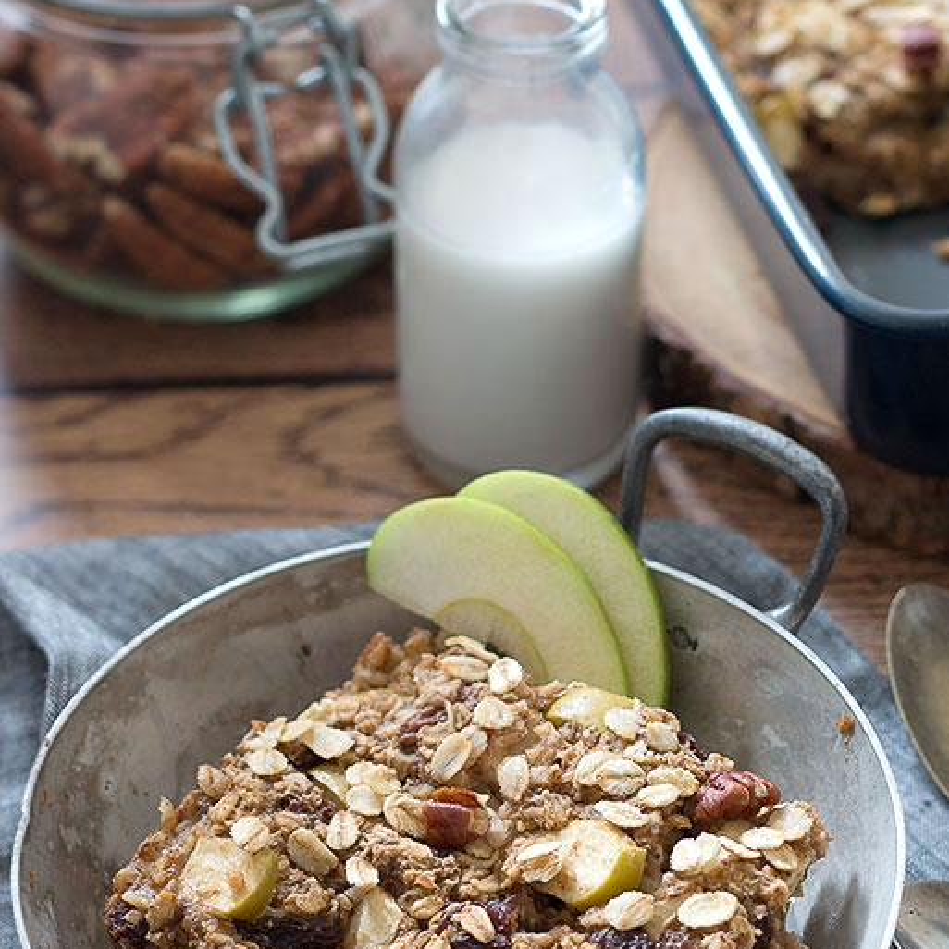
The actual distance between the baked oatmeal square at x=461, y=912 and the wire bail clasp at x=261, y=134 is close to 214 millimetres.
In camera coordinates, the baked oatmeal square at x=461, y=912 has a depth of 488 millimetres.
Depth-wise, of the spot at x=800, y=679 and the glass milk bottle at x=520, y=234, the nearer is the spot at x=800, y=679.
